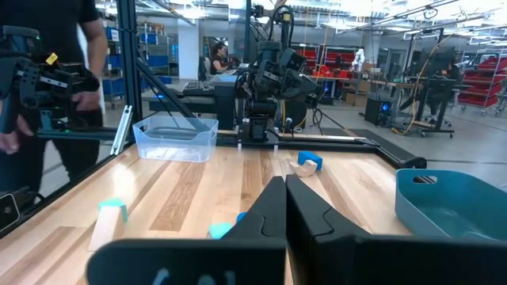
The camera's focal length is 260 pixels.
how should the end effector move to reach the light teal block near (115, 202), relative to itself
23.0 centimeters left, 16.5 centimeters down and 23.6 centimeters forward.
